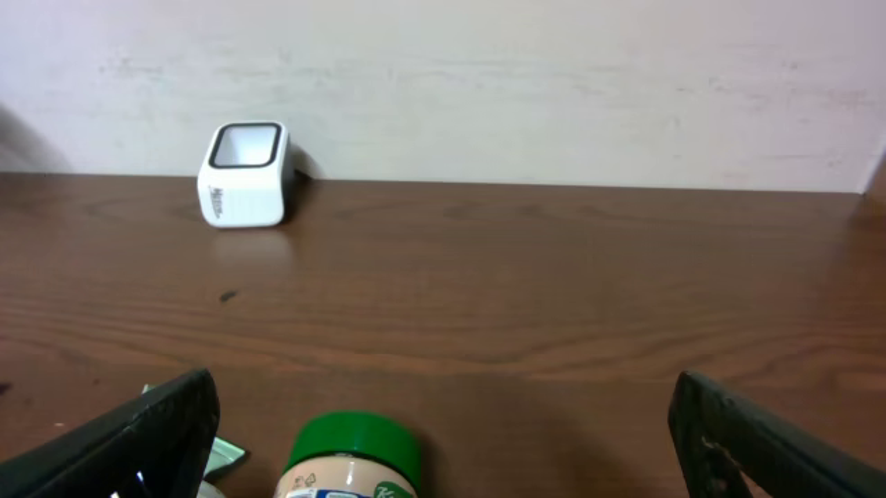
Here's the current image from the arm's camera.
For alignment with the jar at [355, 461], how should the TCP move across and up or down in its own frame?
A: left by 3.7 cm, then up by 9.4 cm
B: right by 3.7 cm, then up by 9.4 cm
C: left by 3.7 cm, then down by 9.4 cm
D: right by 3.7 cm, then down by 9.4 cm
C
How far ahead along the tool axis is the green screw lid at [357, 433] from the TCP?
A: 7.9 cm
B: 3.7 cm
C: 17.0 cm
A
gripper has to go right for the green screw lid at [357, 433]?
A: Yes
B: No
B
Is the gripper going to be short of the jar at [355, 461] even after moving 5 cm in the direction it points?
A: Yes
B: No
A
